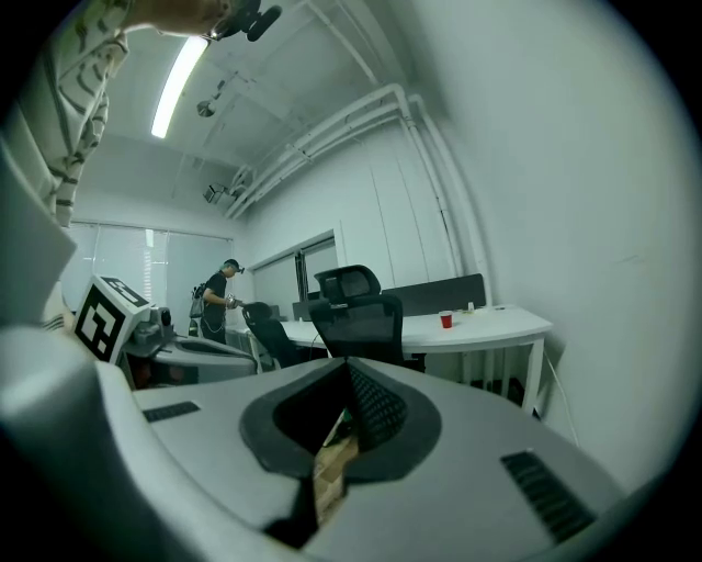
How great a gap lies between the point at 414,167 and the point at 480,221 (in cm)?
79.5

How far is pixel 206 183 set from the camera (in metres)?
2.314

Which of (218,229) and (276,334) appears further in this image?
(218,229)

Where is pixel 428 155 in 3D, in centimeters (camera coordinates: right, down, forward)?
(74.2, -114.5, 123.6)

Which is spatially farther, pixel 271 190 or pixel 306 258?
pixel 271 190

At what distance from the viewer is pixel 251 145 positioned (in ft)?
6.732

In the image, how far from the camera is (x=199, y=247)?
238.6 cm

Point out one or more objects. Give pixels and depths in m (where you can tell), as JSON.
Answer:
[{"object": "cup", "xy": [445, 319], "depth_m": 0.808}, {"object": "person", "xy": [217, 295]}]

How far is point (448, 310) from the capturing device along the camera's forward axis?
113.6 cm

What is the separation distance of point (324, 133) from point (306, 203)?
3.083ft

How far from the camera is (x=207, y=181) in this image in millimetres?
2324

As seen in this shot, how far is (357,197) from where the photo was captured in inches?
67.38

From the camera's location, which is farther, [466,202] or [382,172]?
[382,172]

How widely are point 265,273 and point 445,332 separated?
2966 millimetres

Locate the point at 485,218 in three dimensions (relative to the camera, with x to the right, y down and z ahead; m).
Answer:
(1.088, -0.480, 1.055)

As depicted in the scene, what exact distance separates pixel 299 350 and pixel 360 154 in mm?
2170

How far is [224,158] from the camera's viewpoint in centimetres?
214.6

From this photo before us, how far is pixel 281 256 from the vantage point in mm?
2579
